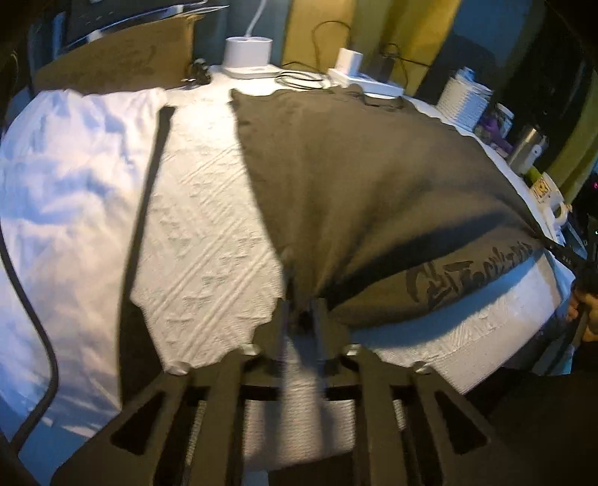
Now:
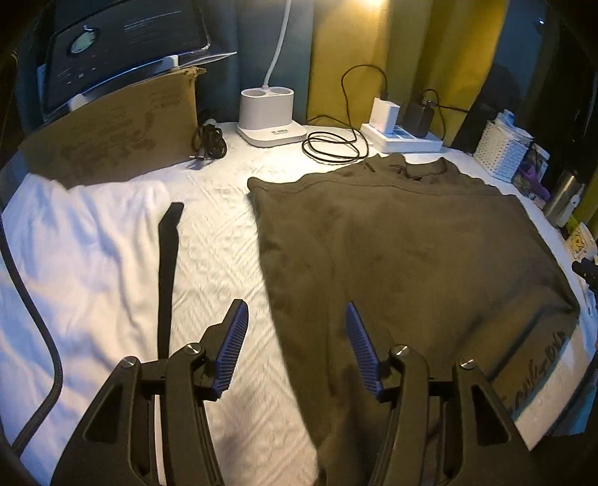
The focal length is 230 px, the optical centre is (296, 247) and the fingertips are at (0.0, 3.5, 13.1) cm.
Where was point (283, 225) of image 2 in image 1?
[255, 115]
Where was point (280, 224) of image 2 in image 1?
[253, 115]
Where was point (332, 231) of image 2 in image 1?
[296, 126]
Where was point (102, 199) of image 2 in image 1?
[111, 99]
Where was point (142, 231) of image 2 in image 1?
[144, 113]
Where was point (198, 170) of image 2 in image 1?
[188, 90]
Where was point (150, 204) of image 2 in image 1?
[153, 98]
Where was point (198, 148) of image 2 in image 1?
[189, 76]
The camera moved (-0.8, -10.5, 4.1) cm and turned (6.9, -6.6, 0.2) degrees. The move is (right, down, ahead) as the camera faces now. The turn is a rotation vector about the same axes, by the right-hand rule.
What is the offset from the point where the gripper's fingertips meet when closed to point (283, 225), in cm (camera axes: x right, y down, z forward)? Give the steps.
In image 1: (255, 115)
Lens distortion: too large to triangulate
Depth by eye ≈ 20.9 cm
Right of the camera = (x − centre x) × depth ÷ focal length = (283 − 296) × 20.9 ÷ 230 = -1.2 cm
Down from the camera = (y − centre y) × depth ÷ focal length = (225 − 247) × 20.9 ÷ 230 = -2.0 cm
Offset = (right, down, depth) − fingertips = (-1.2, -2.0, 20.9) − (0.0, 3.5, 13.1) = (-1.2, -5.5, 7.8) cm
Between the fingers? no
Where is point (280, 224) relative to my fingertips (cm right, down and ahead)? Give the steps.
In image 1: (253, 115)
Lens distortion: too large to triangulate
Depth by eye ≈ 21.0 cm
Right of the camera = (x − centre x) × depth ÷ focal length = (280 − 296) × 21.0 ÷ 230 = -1.5 cm
Down from the camera = (y − centre y) × depth ÷ focal length = (224 − 247) × 21.0 ÷ 230 = -2.1 cm
Offset = (right, down, depth) − fingertips = (-1.5, -2.1, 21.0) − (0.0, 3.5, 13.1) = (-1.5, -5.6, 7.9) cm
Between the fingers? no
